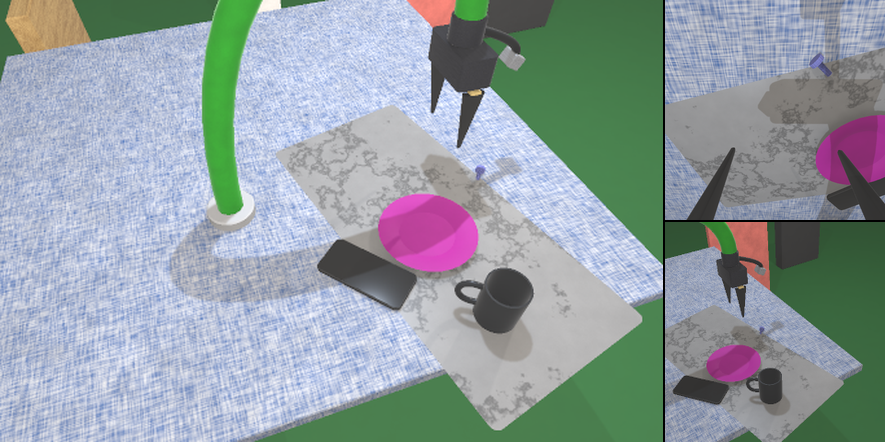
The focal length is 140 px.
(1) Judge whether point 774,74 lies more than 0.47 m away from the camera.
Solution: nope
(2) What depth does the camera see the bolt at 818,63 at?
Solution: 0.177 m
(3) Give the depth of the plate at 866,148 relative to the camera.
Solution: 0.263 m
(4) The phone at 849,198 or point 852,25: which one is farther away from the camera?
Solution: the phone at 849,198
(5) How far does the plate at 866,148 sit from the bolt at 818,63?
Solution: 0.196 m
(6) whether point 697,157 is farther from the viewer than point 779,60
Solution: yep
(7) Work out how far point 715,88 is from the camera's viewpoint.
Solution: 0.212 m
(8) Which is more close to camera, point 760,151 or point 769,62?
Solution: point 769,62
